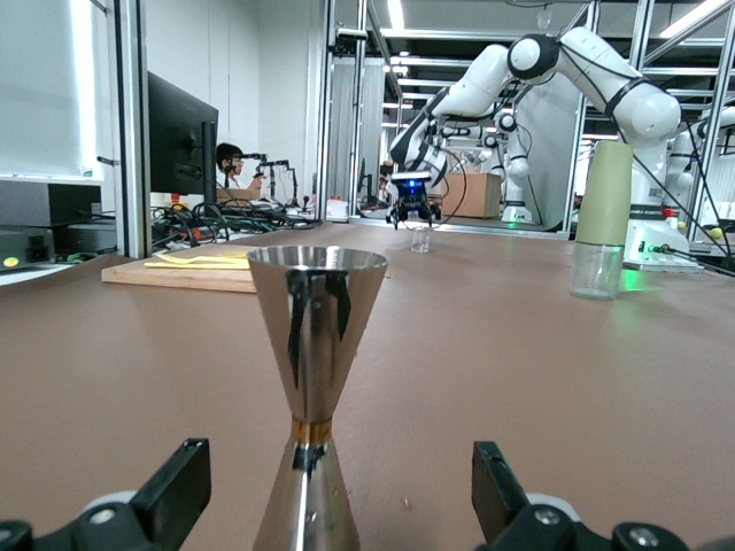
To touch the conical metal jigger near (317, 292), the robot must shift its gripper 0.005 m to the left, 0.062 m up and 0.035 m back.
